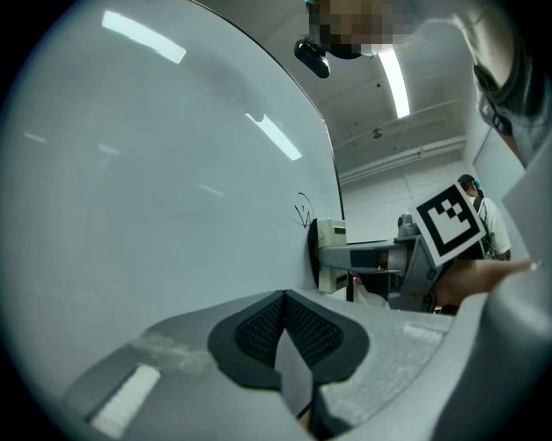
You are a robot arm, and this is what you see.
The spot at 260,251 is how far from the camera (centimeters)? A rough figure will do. 13
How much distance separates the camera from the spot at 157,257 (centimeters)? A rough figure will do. 7
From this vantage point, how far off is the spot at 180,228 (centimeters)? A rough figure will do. 8
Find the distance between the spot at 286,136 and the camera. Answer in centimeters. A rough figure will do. 22
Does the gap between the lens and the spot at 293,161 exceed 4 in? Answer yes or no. yes
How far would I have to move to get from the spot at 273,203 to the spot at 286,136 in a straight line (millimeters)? 143
